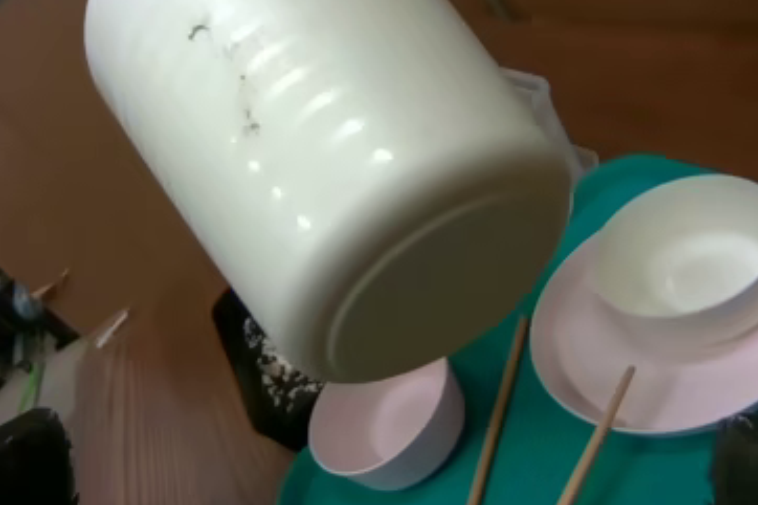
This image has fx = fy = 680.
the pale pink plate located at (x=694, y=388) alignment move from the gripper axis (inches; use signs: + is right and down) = 7, 8
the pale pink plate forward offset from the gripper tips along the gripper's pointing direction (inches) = 10
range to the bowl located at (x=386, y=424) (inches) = 20
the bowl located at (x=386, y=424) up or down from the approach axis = down
